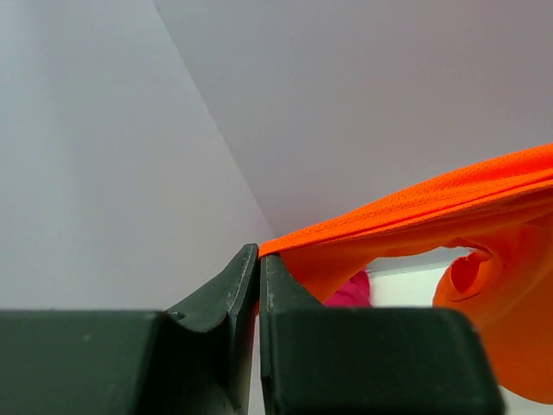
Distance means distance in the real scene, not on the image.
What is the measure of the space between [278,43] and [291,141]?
0.20 meters

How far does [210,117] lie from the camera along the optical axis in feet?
2.36

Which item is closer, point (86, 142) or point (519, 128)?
point (86, 142)

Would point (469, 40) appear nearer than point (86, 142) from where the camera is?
No

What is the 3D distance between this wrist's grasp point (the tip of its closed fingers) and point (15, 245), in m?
0.30

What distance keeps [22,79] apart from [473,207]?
1.457 ft

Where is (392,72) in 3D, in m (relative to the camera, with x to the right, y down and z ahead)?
(0.218, -0.257, 0.612)

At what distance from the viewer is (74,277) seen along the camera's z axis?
364 millimetres

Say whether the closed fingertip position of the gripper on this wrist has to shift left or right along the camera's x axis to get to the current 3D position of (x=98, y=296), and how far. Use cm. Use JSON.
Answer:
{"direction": "left", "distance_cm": 19.4}

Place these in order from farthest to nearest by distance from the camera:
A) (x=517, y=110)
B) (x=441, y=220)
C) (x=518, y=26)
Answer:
(x=517, y=110) → (x=518, y=26) → (x=441, y=220)

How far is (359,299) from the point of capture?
0.77 m

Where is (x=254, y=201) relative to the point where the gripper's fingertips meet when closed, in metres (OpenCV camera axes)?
(-0.040, -0.044, 0.674)

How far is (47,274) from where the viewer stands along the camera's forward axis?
34.0 cm

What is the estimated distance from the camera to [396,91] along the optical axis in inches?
24.94

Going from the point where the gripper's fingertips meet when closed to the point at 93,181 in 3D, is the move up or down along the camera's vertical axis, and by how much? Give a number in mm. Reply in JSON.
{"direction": "up", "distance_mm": 55}

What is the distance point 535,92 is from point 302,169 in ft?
1.48

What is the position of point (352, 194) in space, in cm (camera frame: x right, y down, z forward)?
(18.5, -4.2, 79.2)

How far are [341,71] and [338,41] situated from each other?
0.05 metres

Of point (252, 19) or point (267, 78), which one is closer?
point (252, 19)

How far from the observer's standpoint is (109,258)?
406mm

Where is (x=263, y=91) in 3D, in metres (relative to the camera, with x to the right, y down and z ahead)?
(-0.018, -0.241, 0.669)

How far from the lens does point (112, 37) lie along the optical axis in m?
0.50

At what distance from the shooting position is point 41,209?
35.0cm

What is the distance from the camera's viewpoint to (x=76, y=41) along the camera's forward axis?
437mm

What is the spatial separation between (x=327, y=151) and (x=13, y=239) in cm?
57.4

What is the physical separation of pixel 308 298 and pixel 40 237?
0.35 metres

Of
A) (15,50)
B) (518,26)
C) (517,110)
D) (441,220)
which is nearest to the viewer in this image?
(441,220)
